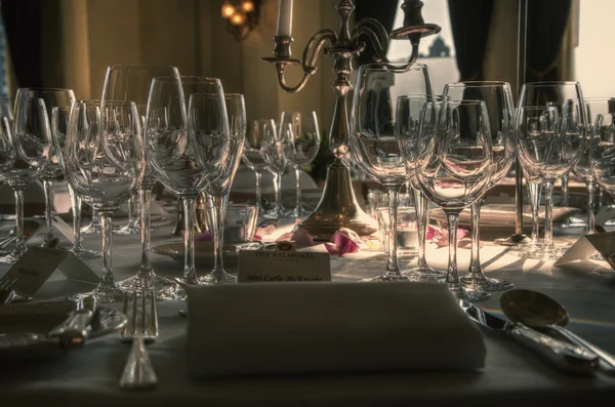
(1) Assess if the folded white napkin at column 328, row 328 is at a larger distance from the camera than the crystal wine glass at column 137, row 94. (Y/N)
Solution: N
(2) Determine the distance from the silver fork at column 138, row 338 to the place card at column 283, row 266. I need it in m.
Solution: About 0.218 meters.
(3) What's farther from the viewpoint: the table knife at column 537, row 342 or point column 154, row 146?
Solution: Farther: point column 154, row 146
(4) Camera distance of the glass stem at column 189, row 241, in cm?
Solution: The depth is 107.4 centimeters.
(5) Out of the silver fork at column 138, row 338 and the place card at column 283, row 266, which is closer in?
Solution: Closer: the silver fork
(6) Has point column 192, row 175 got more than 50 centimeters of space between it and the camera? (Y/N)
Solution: Y
